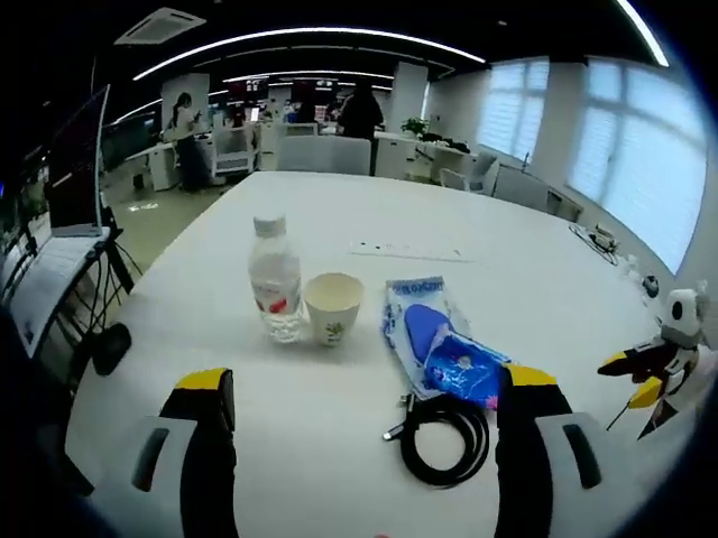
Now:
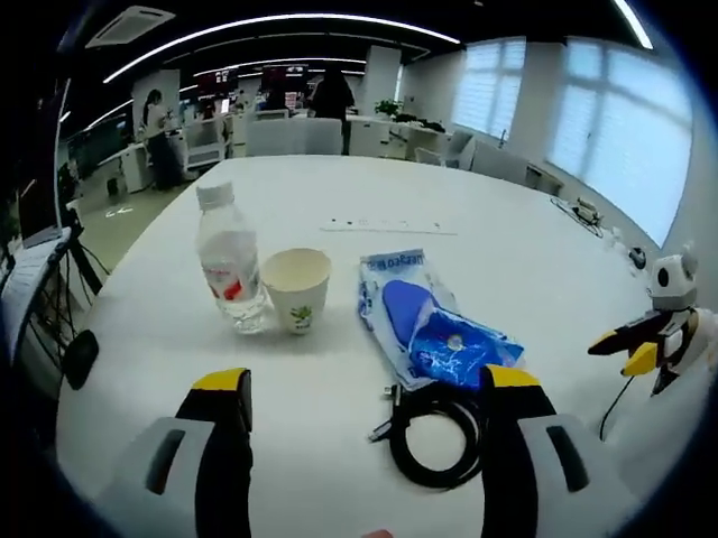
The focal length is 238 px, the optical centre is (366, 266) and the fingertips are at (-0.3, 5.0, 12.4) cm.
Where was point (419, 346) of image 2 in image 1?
[433, 363]
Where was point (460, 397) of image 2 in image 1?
[464, 409]
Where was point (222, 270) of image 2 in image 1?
[272, 289]
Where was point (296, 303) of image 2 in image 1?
[332, 320]
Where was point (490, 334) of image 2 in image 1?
[496, 357]
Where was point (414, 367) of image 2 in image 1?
[427, 380]
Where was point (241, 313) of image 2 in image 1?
[282, 324]
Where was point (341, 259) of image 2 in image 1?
[369, 282]
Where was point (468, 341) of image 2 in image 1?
[475, 361]
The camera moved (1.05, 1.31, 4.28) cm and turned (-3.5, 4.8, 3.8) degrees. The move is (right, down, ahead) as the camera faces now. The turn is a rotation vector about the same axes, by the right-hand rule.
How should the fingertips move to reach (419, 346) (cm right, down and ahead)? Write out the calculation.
Same point in image 1: (433, 363)
Lens distortion: small
Without the rotation = (433, 363) rotated by (3.5, -4.8, -3.8) degrees = (416, 341)
Disparity in y = 341 - 346 = -5 px, too small to triangulate
Estimated depth ≈ 22.8 cm
Right of the camera ≈ 5.5 cm
Down from the camera ≈ 8.2 cm
From the fingertips = (right, down, depth) - fingertips = (5.5, 8.2, 22.8) - (-0.3, 5.0, 12.4) = (5.8, 3.2, 10.4) cm
Between the fingers? no
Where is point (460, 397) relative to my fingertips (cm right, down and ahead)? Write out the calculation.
Same point in image 1: (464, 409)
Lens distortion: too large to triangulate
Estimated depth ≈ 20.1 cm
Right of the camera ≈ 9.6 cm
Down from the camera ≈ 13.4 cm
From the fingertips = (right, down, depth) - fingertips = (9.6, 13.4, 20.1) - (-0.3, 5.0, 12.4) = (9.9, 8.4, 7.7) cm
Between the fingers? no
